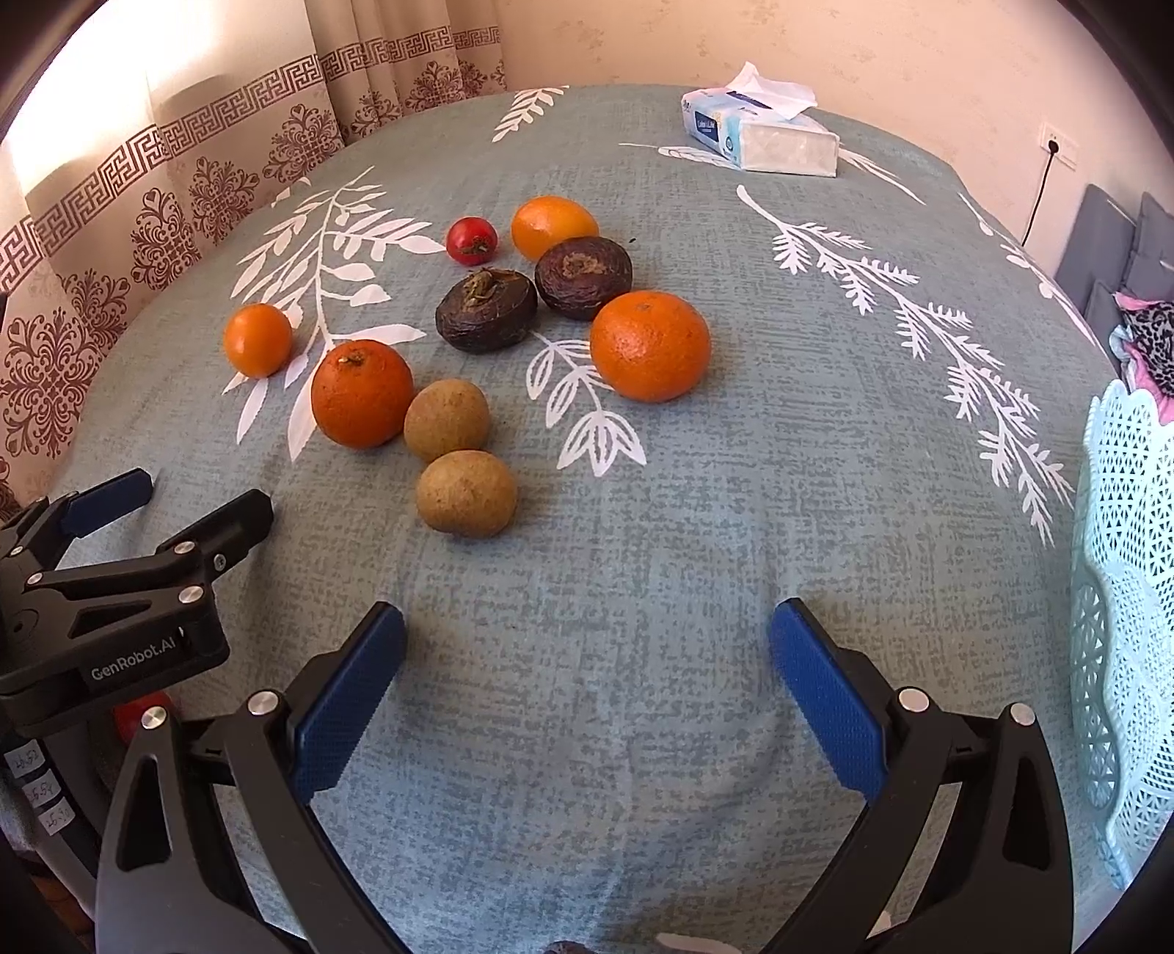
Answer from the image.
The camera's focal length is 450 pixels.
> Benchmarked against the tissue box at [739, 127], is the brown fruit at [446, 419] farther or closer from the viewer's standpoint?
closer
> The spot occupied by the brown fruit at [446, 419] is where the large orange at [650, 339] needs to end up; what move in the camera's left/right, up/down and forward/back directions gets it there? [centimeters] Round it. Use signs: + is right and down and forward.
(-6, 2, 0)
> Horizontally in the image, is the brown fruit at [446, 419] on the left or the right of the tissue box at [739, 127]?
left
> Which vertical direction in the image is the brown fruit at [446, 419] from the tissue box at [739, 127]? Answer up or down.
down
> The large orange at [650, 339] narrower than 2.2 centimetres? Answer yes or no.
no
